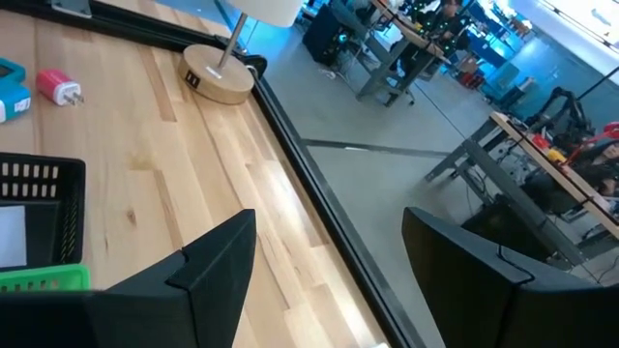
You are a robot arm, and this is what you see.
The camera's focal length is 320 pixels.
**Question:** Relative to the gripper, how far over to the left or right is the green basket @ (68, 276)?
**Answer:** 197 mm left or so.

**Question:** In the gripper's camera frame: up or down to point at the green basket @ (68, 276)?
**Answer:** Camera frame says down.

**Question:** how much further does the gripper need to advance to be level with the black basket @ (42, 180)
**Answer:** It's 178 mm.

**Question:** In the direction the fingers point, how far is the green basket @ (68, 276) ahead of the jaws?
**Answer:** Looks like 102 mm.

**Question:** I'm aiming for the black basket @ (42, 180): left or right from here?
**Answer:** For the black basket @ (42, 180), it's left.

